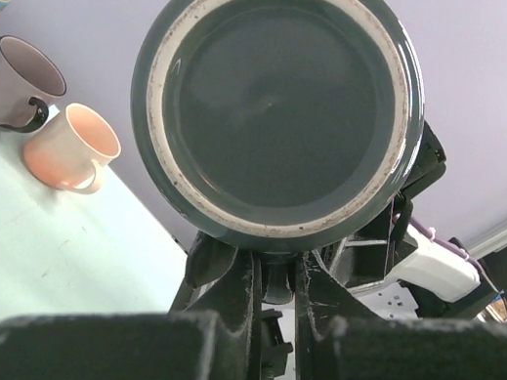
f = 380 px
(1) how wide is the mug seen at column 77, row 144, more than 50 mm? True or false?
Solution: True.
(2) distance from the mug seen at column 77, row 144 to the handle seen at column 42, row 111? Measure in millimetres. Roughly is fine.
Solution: 57 mm.
